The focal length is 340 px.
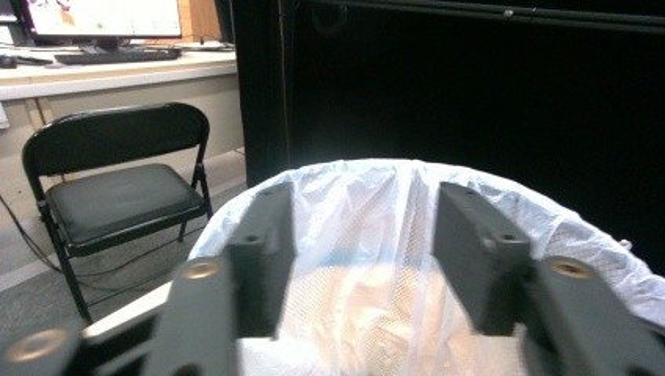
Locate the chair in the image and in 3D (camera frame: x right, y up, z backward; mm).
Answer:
(118,188), at (-722, -2, -1138)

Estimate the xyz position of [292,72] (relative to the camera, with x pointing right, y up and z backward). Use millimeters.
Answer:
(-193, 553, -1628)

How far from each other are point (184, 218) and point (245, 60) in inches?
28.41

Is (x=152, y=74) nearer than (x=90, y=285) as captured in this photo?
No

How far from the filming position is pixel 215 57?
176.7 cm

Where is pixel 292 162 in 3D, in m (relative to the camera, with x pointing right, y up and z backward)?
(-0.226, 0.146, -1.906)

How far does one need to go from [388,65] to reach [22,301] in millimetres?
1620

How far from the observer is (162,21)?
1.687 meters

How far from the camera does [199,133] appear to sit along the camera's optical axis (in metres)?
1.055

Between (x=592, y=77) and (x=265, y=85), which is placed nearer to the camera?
(x=592, y=77)

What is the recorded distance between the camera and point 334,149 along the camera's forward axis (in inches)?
67.66

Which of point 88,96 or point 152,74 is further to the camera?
point 152,74

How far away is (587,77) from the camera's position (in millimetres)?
1022

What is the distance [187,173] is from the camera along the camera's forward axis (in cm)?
164.3

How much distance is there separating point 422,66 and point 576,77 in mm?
506

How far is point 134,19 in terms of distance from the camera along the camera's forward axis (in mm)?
1581

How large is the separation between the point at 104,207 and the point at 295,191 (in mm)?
1044

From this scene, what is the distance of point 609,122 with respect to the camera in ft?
3.371
